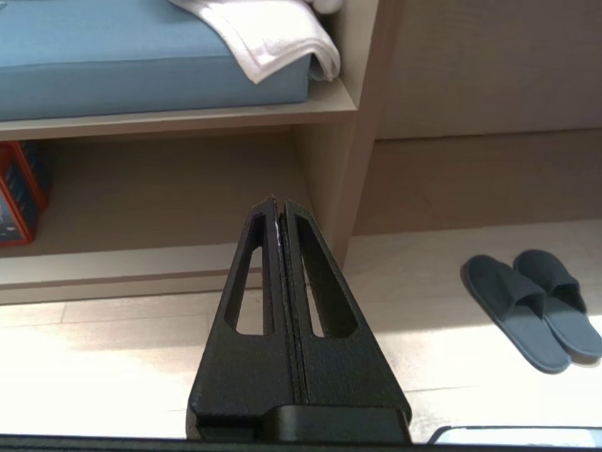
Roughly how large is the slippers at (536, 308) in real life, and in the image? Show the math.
Real size ≈ 18.5 cm
Endpoints: (505, 335), (573, 276)
Size in pixels = √((573 − 505)² + (335 − 276)²) = 90 px
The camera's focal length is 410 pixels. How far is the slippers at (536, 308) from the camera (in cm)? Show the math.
Depth = focal length × real size ÷ size in pixels = 410 × 18.5 ÷ 90 = 84.3 cm
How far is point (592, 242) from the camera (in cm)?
97.4
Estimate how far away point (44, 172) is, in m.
1.01
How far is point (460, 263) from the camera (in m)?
0.94
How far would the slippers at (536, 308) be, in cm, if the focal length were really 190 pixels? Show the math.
Depth = focal length × real size ÷ size in pixels = 190 × 18.5 ÷ 90 = 39.1 cm
